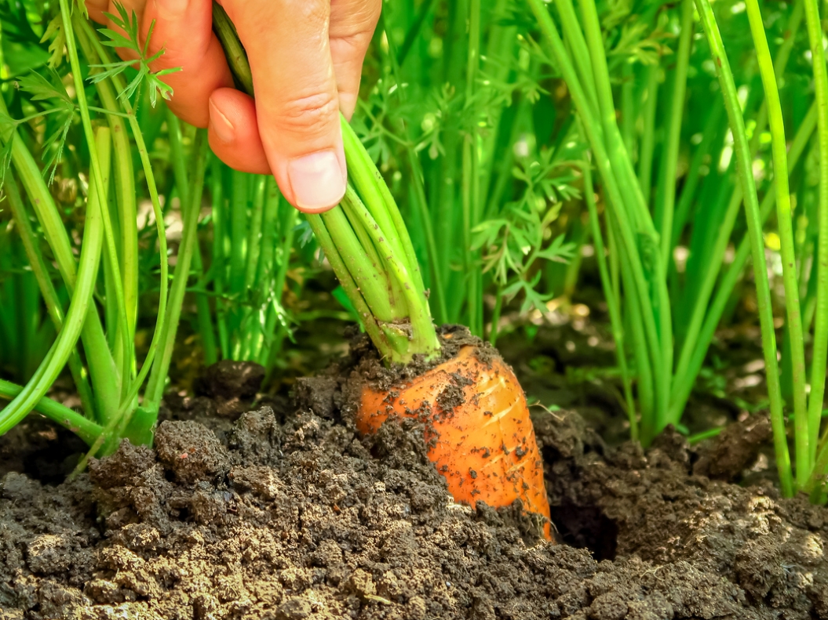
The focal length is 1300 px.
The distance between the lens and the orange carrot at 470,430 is 359mm.
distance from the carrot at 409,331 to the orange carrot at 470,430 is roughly 32mm
